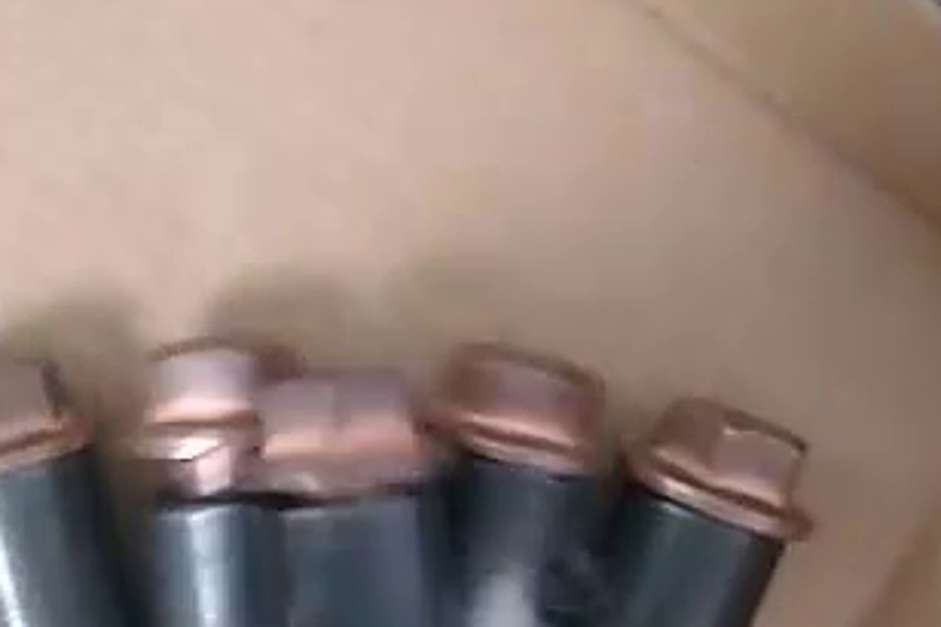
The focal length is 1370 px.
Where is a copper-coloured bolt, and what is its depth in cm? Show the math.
Pixel: (713, 460)
Edge pixels: (652, 433), (793, 490)
Size in the image = sqrt((793 - 652)^2 + (490 - 433)^2) = 152 px
True size ≈ 1.7 cm
Distance = focal length * true size / size in the image = 1370 * 1.7 / 152 = 15.3 cm
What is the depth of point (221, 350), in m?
0.15
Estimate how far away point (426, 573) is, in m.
0.15
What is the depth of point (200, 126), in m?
0.15
